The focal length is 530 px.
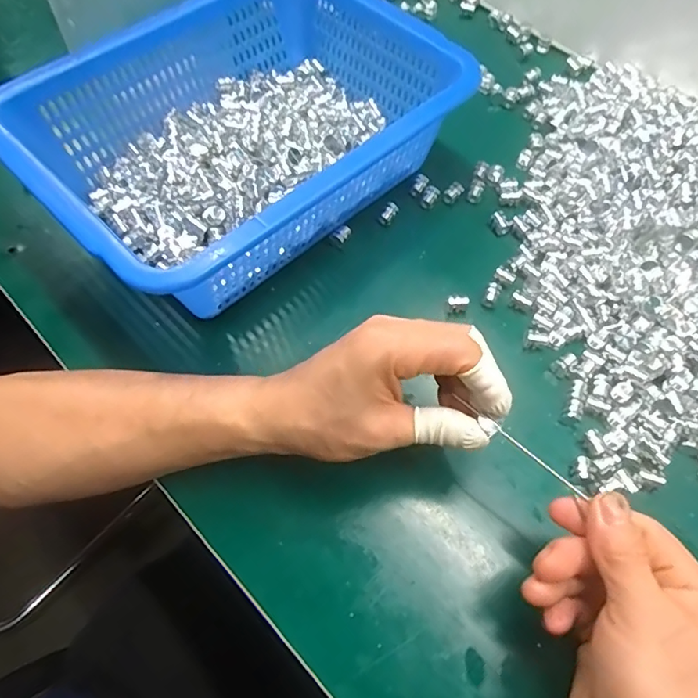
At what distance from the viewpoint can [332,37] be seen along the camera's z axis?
502 millimetres

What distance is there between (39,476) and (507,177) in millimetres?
412

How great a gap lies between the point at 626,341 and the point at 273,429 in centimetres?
25.9

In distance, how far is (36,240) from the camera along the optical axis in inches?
17.44

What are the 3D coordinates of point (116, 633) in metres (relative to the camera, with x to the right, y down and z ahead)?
(-0.201, 0.248, 0.462)

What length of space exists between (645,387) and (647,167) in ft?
0.632

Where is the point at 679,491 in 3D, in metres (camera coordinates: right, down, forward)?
(0.216, 0.093, 0.329)

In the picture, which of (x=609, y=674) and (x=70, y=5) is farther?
(x=70, y=5)

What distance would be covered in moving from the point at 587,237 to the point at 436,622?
1.005 feet

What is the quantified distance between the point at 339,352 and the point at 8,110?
0.307 meters

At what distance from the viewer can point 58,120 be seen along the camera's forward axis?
0.416m

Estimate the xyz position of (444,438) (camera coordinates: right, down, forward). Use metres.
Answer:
(0.052, 0.049, 0.282)

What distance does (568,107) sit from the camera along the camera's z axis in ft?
1.622

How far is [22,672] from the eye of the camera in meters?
0.468

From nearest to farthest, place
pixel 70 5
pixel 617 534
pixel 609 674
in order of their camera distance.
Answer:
pixel 609 674 < pixel 617 534 < pixel 70 5

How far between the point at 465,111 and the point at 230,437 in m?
0.415

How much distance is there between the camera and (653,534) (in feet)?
0.817

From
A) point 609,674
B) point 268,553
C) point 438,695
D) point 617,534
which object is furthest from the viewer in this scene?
point 268,553

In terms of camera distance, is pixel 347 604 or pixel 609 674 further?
pixel 347 604

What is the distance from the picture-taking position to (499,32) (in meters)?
0.581

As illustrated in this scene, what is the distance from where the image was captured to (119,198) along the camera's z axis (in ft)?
1.391

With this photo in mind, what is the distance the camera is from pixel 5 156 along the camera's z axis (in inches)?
13.51
